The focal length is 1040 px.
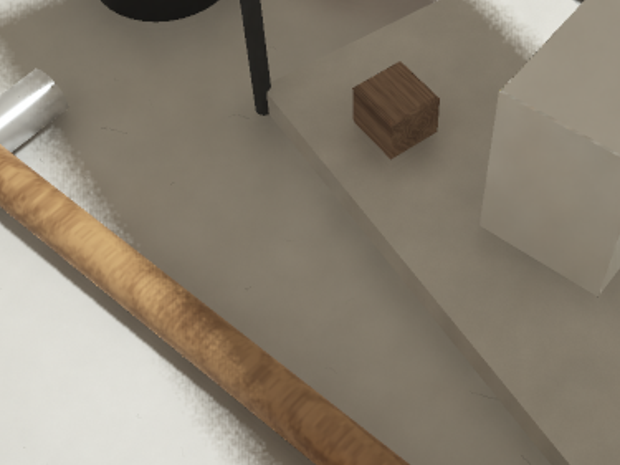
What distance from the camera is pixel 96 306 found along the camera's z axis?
50.4cm

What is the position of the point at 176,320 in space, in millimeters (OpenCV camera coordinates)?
(-60, 40, 470)

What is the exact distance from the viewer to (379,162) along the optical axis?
523 mm

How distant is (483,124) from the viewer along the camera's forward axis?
21.01 inches

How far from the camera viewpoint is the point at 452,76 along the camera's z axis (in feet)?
1.81

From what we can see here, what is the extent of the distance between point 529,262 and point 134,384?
0.631 feet

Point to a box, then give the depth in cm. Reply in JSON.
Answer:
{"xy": [614, 118], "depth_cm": 40.8}

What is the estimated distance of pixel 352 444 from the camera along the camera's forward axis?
1.410ft

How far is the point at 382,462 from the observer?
42.5 cm

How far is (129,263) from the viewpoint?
1.597ft

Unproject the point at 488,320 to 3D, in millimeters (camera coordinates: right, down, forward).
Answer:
(81, 40, 469)

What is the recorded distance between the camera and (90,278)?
0.50m
